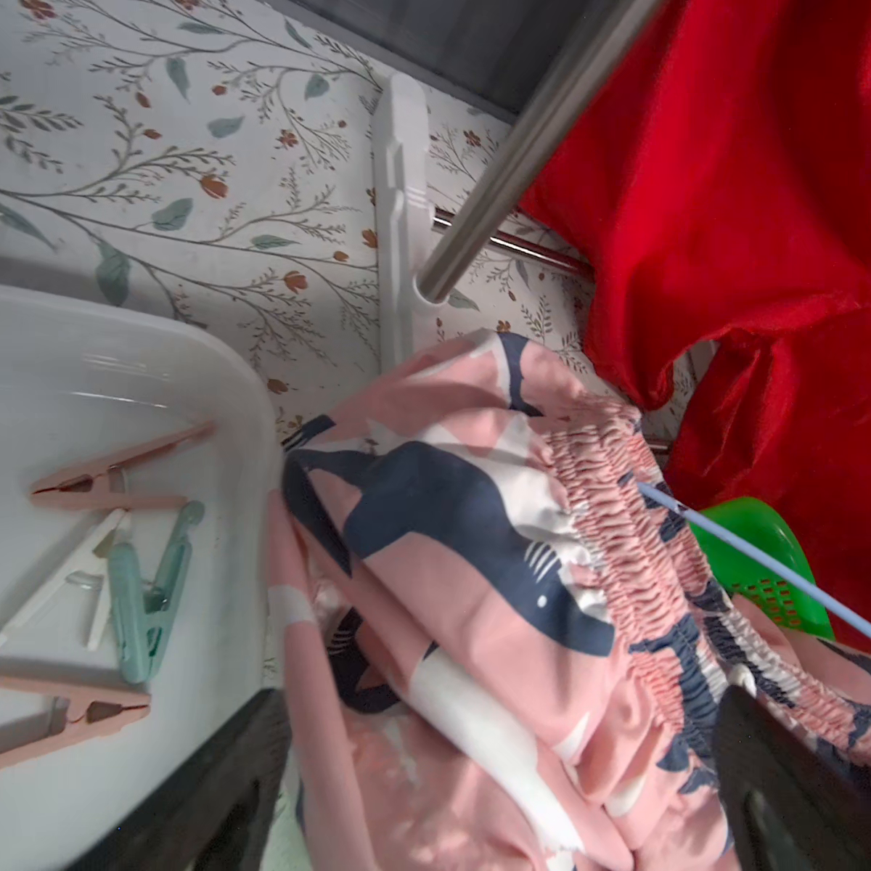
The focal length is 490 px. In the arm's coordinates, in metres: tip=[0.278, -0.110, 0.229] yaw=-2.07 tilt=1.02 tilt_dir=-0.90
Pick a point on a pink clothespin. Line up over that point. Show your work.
Pink clothespin: pixel (80, 488)
Where the gripper would land: (372, 698)
Offset right in the picture ≈ -0.108 m
Offset up in the picture ≈ 0.081 m
Picture right, in the arm's axes = (cos(yaw), sin(yaw)) = (cos(-2.07), sin(-2.07)) = (-0.479, -0.878)
Picture up, in the arm's axes = (-sin(yaw), cos(yaw)) = (0.878, -0.479)
Move = offset right · picture right + offset up · picture up = -0.108 · (-0.479, -0.878) + 0.081 · (0.878, -0.479) = (0.123, 0.056) m
Target = tip + move = (0.278, -0.110) + (0.123, 0.056) = (0.401, -0.054) m
Distance to move = √(0.123² + 0.056²) = 0.135 m
Lined up before the move (within 0.02 m)? 0.135 ≥ 0.02, so no
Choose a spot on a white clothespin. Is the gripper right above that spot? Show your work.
White clothespin: pixel (86, 560)
Where the gripper would land: (372, 698)
Offset right in the picture ≈ -0.097 m
Offset up in the picture ≈ 0.051 m
Picture right, in the arm's axes = (cos(yaw), sin(yaw)) = (cos(-2.07), sin(-2.07)) = (-0.479, -0.878)
Picture up, in the arm's axes = (-sin(yaw), cos(yaw)) = (0.878, -0.479)
Move = offset right · picture right + offset up · picture up = -0.097 · (-0.479, -0.878) + 0.051 · (0.878, -0.479) = (0.091, 0.061) m
Target = tip + move = (0.278, -0.110) + (0.091, 0.061) = (0.369, -0.049) m
Distance to move = √(0.091² + 0.061²) = 0.110 m
Lined up (within 0.02 m)? 0.110 ≥ 0.02, so no
